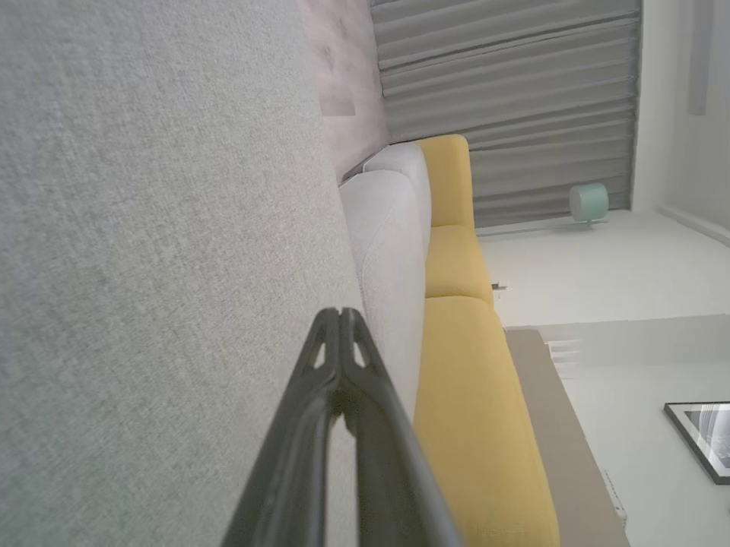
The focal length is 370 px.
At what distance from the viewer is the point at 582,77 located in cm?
319.2

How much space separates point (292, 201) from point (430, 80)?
3.569m

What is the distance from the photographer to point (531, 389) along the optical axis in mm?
1571

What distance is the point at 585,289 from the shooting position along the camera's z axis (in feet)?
7.471

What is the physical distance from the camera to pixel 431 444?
0.956 meters

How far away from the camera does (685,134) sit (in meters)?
3.108

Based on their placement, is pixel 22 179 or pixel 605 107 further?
pixel 605 107

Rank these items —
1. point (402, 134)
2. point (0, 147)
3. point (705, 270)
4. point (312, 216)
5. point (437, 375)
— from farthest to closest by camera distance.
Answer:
point (402, 134) → point (705, 270) → point (437, 375) → point (312, 216) → point (0, 147)

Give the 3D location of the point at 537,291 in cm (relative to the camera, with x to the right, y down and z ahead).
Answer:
(105.2, 11.1, 233.8)

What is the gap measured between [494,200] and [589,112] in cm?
102.0

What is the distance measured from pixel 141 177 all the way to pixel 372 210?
0.829m

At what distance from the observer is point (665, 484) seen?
53.85 inches

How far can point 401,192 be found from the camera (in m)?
1.319

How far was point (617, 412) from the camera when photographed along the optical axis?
1.719m

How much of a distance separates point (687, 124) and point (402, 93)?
90.84 inches

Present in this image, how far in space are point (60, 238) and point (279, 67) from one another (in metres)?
0.225

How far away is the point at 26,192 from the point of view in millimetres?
106

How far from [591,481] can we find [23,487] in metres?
1.447

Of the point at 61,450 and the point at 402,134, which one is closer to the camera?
the point at 61,450

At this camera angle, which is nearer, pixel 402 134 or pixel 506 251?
pixel 506 251

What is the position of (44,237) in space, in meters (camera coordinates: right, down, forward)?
(-0.103, -0.012, 0.109)

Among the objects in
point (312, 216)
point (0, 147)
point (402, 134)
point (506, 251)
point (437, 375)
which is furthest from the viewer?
point (402, 134)

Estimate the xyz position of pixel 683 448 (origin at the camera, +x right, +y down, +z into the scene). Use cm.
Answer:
(127.6, 70.1, 148.9)
